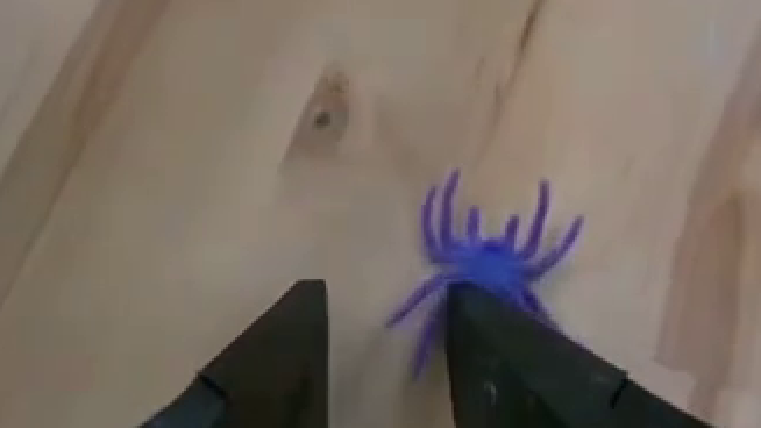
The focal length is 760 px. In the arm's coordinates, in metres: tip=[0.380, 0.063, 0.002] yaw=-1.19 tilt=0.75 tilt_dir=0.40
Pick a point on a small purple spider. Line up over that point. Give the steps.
Small purple spider: pixel (482, 259)
Where the gripper would land: (387, 326)
Error right in the image ≈ 0.016 m
Error up in the image ≈ 0.011 m
Image right, in the arm's axes = (cos(yaw), sin(yaw)) = (cos(-1.19), sin(-1.19)) = (0.372, -0.928)
Image up, in the arm's axes = (-sin(yaw), cos(yaw)) = (0.928, 0.372)
Move = error right · image right + error up · image up = 0.016 · (0.372, -0.928) + 0.011 · (0.928, 0.372) = (0.016, -0.011) m
Target = tip + move = (0.380, 0.063) + (0.016, -0.011) = (0.396, 0.052) m
Length of the move = √(0.016² + (-0.011)²) = 0.019 m
Already lined up (within 0.02 m)? 0.019 < 0.02, so yes
